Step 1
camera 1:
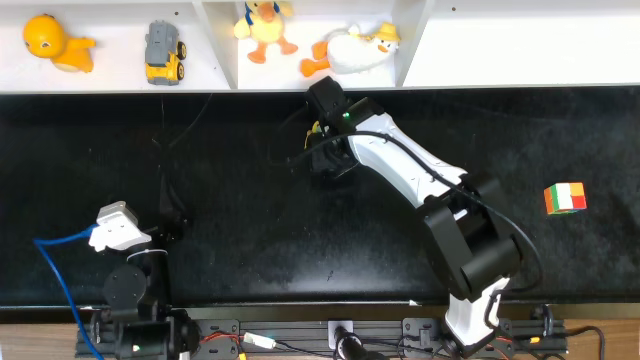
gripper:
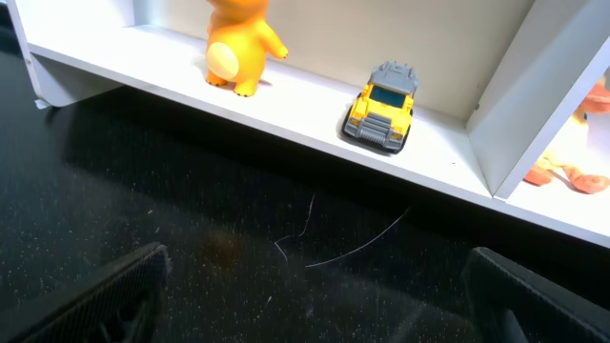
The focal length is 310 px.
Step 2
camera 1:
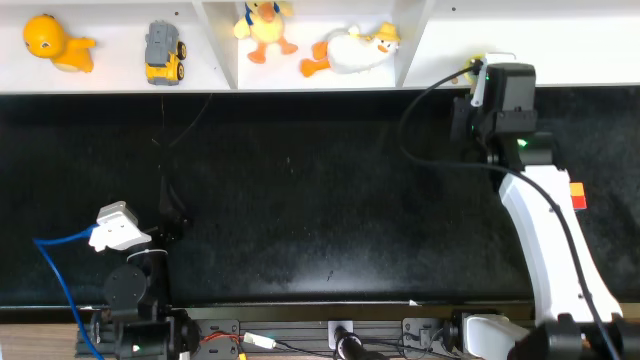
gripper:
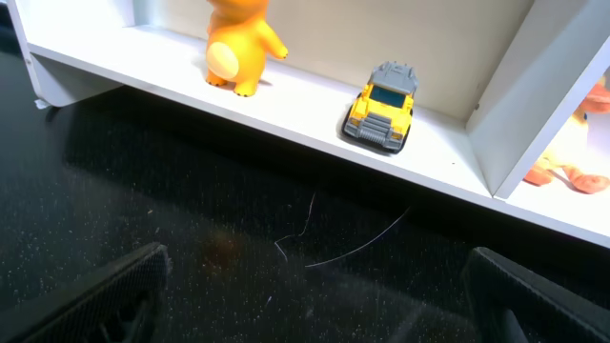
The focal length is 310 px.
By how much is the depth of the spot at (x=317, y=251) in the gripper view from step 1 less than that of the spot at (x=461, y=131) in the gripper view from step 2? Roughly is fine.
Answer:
8 cm.
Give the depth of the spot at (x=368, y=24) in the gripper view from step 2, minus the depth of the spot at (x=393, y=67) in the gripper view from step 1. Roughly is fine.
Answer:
9 cm.
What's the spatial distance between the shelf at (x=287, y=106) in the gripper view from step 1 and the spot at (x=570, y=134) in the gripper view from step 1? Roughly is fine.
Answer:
30 cm.
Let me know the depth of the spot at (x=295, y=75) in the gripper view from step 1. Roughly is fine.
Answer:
44 cm.
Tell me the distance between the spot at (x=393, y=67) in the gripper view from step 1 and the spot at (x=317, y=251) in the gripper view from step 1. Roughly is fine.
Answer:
21 cm.
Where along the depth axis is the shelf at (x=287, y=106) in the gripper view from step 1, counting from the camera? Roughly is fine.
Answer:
35 cm.
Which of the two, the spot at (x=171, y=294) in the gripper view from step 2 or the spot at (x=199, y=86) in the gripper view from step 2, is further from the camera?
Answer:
The spot at (x=199, y=86) in the gripper view from step 2.
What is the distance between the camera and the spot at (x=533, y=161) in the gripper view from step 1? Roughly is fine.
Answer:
26 cm.
